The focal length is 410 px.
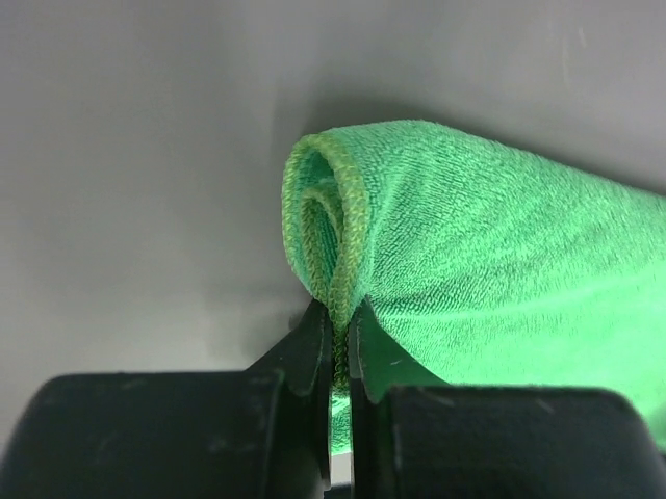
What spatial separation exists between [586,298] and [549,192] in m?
0.060

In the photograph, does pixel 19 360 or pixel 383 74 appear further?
pixel 19 360

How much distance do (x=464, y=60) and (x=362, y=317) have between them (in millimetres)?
81

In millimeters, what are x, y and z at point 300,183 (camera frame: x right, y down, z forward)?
(-12, -21, 126)

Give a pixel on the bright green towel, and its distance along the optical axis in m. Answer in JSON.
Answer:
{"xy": [489, 260], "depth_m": 0.144}

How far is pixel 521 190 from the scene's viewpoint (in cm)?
13.6

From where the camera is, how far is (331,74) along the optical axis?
114mm

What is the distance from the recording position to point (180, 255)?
0.140 m

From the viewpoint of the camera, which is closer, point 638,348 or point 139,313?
point 139,313

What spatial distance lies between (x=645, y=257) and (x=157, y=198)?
0.189 m

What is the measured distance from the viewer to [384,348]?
92mm

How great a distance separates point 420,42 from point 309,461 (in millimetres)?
108

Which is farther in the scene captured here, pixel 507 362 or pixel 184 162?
pixel 507 362

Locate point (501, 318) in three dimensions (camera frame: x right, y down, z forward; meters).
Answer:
(0.064, 0.027, 0.160)

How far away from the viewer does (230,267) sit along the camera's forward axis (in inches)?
5.77

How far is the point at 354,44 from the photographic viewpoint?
0.364 ft

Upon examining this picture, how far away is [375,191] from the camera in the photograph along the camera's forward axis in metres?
0.116

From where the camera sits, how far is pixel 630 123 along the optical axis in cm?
14.1
